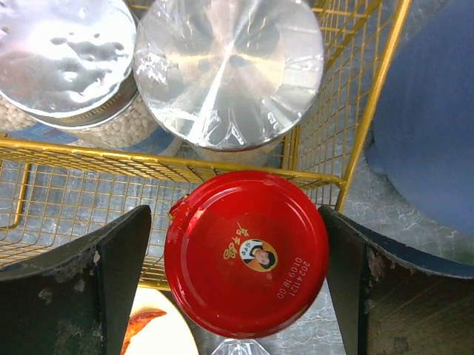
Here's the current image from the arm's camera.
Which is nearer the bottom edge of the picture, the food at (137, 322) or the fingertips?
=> The food at (137, 322)
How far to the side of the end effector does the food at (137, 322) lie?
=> Left by 8.8 cm
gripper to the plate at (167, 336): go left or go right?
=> Left
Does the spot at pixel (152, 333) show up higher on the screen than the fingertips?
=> Nope
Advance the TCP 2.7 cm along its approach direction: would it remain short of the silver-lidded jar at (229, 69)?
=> Nope
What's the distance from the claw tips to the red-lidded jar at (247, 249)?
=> 3.8 cm
